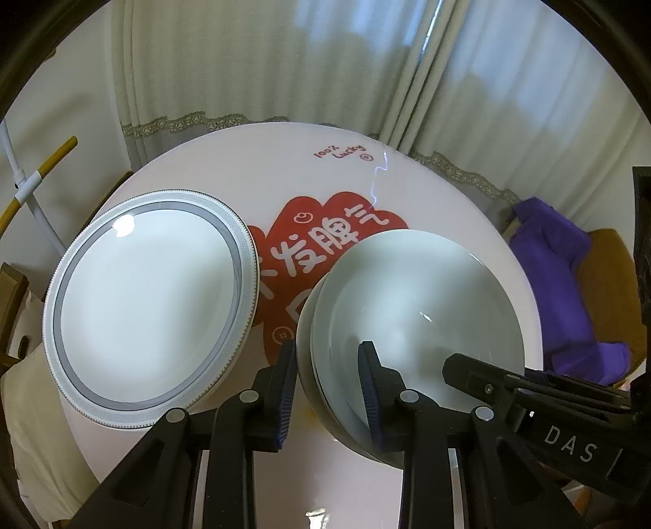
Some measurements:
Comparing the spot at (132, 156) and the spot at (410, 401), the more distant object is the spot at (132, 156).
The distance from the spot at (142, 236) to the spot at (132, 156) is 98.3 cm.
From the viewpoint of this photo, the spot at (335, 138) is 36.1 cm away.
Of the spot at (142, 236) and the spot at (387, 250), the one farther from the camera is the spot at (142, 236).
